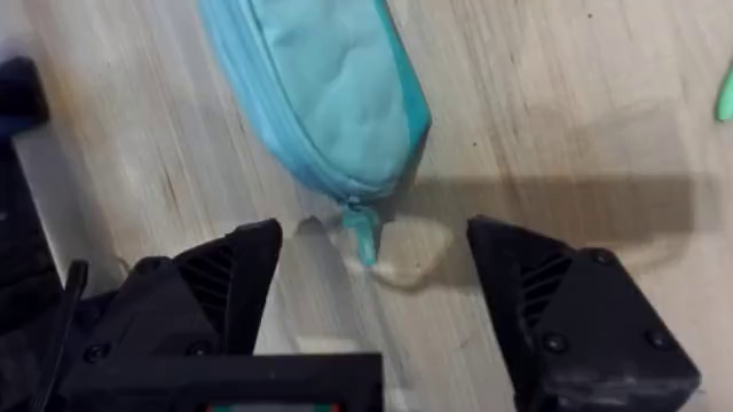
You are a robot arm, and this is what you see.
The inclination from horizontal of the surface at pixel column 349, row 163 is 59 deg.
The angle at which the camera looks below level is 74 deg.
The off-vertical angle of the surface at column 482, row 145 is 90 deg.
